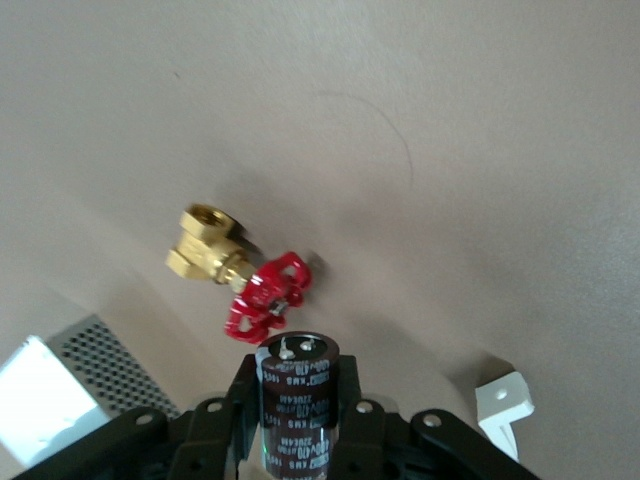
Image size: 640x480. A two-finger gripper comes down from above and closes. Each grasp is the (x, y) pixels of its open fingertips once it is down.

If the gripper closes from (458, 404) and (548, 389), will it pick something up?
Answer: Yes

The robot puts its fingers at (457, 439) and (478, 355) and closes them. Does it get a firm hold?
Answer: No

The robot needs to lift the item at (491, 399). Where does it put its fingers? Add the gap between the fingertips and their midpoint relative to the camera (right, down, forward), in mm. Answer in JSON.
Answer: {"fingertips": [[434, 410], [577, 384]], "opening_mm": 69, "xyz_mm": [91, 78, 196]}

